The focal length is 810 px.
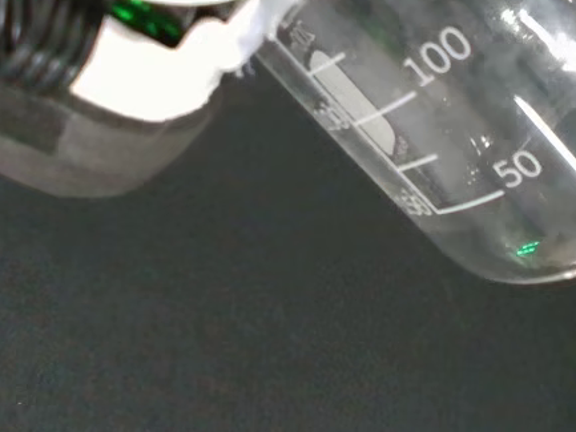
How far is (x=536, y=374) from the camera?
32.6cm

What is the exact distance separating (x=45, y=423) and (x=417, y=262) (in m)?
0.143

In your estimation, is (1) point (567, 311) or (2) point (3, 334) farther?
(1) point (567, 311)

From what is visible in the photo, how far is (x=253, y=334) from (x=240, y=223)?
4.0 centimetres

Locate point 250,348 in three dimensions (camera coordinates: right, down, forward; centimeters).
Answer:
(-1.3, 4.8, 29.1)

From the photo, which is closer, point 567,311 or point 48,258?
point 48,258

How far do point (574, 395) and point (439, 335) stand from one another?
6.8 centimetres

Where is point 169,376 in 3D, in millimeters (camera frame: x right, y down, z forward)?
(-41, 56, 284)

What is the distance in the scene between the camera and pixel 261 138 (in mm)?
287

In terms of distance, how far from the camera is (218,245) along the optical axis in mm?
286

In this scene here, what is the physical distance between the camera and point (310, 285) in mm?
296

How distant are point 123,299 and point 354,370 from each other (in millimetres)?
90

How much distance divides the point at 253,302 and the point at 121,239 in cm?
5.1

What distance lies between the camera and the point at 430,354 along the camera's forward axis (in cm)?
31.2

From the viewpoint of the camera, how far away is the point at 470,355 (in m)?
0.317

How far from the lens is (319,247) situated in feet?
0.972

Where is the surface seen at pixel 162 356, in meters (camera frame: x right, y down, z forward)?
(-0.043, 0.049, 0.283)

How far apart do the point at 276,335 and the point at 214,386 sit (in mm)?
28

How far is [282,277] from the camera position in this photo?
29.3 centimetres

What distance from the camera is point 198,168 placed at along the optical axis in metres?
0.282
